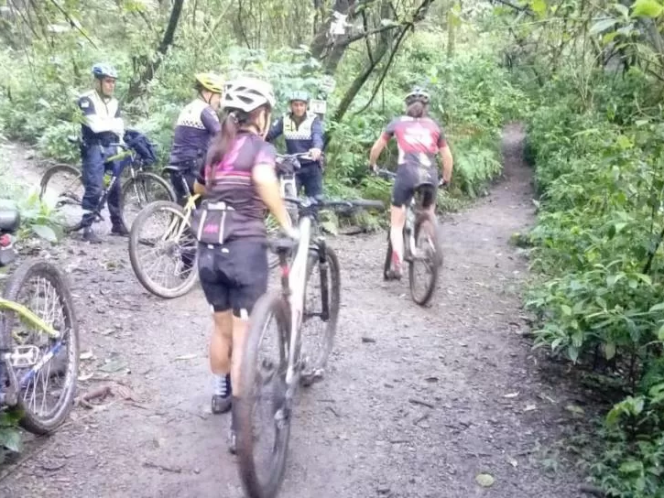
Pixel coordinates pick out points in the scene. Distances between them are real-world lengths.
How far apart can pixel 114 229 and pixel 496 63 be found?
49.3ft

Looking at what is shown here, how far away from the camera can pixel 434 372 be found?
528cm

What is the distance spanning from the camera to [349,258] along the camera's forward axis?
876 centimetres

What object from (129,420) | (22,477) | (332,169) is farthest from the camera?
(332,169)

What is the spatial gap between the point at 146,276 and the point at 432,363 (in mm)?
2800

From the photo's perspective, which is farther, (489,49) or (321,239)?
(489,49)

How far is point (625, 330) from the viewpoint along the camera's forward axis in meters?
4.49

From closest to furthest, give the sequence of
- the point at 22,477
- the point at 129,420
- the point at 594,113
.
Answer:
the point at 22,477, the point at 129,420, the point at 594,113

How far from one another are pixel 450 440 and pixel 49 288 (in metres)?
2.71

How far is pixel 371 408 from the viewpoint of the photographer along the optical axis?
4.57 m

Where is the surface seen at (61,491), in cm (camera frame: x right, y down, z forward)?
(-143, 128, 347)

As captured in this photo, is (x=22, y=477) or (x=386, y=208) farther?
(x=386, y=208)

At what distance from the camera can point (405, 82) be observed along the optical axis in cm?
1398

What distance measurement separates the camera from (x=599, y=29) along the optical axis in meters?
3.26

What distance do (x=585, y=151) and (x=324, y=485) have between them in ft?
31.3

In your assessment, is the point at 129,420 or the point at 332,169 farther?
the point at 332,169

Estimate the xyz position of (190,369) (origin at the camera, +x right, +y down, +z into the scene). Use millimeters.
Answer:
(-1084, 920, 5007)

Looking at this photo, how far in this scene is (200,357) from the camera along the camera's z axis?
525 cm

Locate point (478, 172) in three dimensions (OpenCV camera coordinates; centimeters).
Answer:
(300, -157, 1334)

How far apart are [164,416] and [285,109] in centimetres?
593

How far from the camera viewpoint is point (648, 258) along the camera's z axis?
4.77 m

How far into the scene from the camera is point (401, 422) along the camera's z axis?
442 cm

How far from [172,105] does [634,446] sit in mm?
8449
